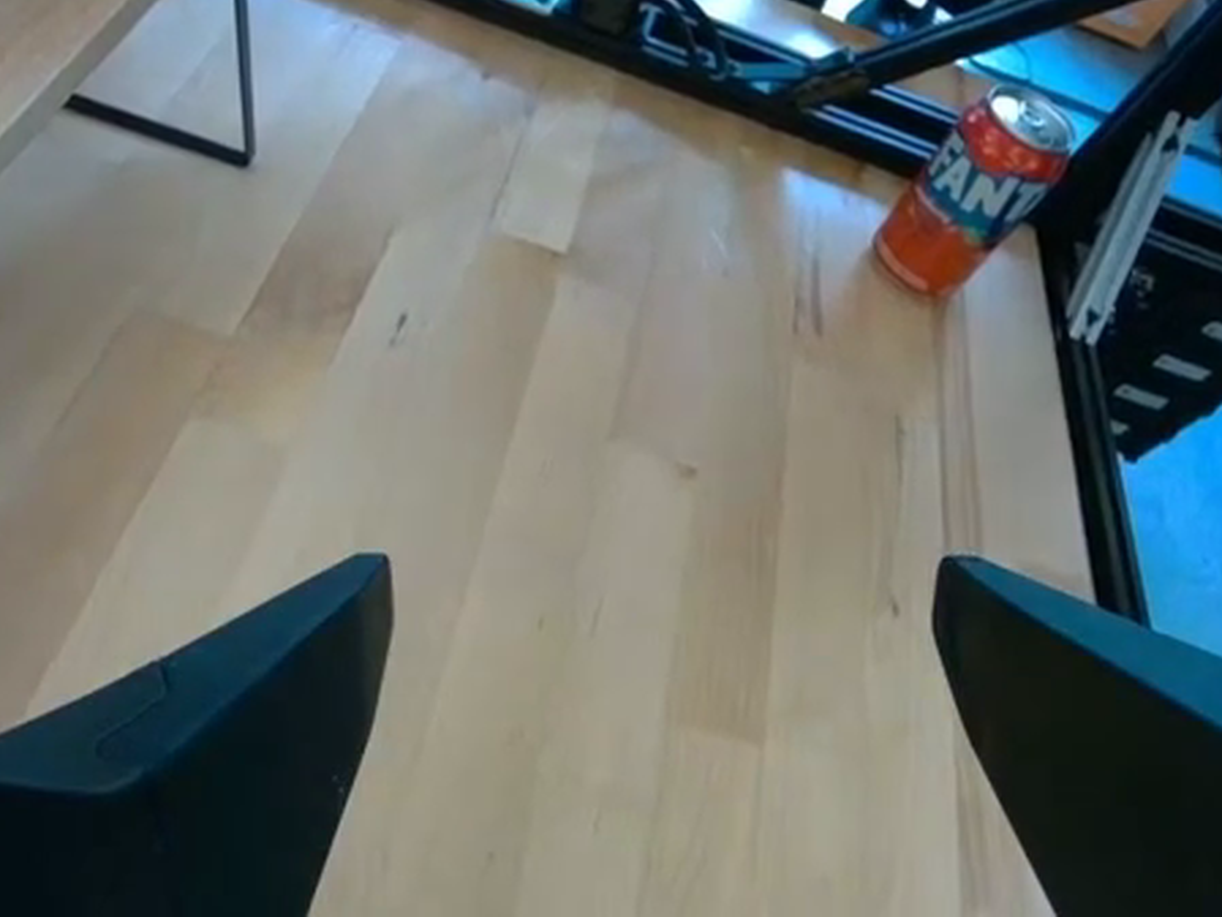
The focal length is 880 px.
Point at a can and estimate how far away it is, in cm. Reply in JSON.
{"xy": [997, 164], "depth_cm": 48.3}
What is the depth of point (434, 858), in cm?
32.3
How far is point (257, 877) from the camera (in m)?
0.07
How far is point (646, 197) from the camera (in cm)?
54.9
